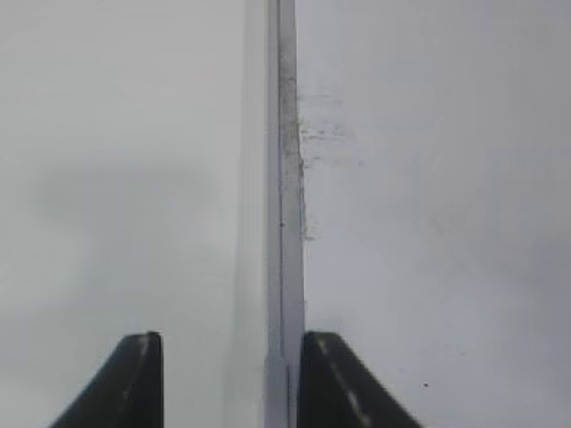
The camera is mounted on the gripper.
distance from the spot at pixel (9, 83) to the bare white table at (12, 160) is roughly 6.6 centimeters
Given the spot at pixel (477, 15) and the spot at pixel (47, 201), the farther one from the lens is the spot at pixel (477, 15).
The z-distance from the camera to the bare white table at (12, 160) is 41.2 centimeters.
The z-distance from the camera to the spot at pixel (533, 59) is 46.5 centimeters.
